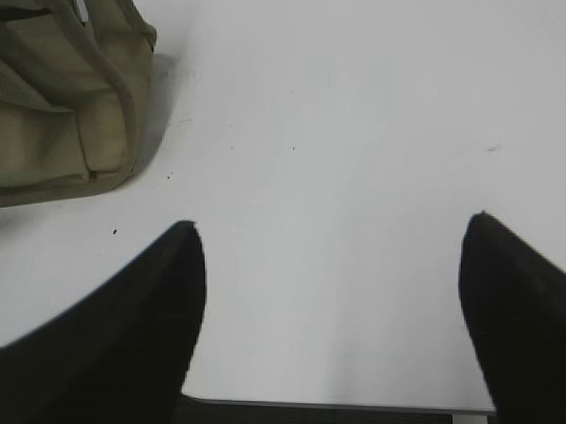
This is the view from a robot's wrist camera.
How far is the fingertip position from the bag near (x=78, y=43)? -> 27.5 cm
